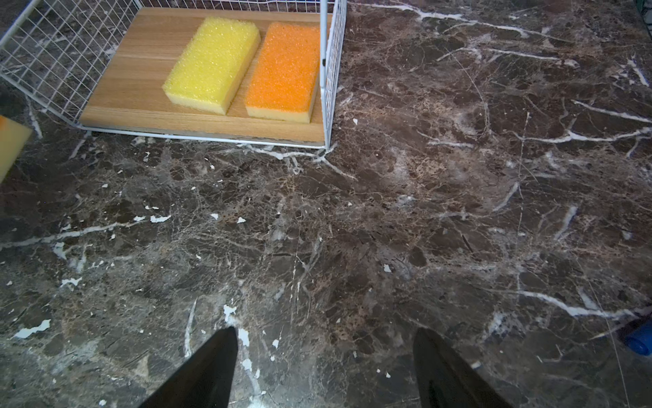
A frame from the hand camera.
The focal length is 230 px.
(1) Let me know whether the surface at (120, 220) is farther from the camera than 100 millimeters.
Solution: yes
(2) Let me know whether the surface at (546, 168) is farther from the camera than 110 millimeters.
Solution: yes
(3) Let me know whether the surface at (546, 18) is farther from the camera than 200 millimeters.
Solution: yes
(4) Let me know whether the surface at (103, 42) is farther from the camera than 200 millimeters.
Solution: yes
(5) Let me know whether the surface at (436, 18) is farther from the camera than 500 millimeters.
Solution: no
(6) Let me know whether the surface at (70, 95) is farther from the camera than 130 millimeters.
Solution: yes
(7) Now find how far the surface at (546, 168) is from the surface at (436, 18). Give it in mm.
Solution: 232 millimeters
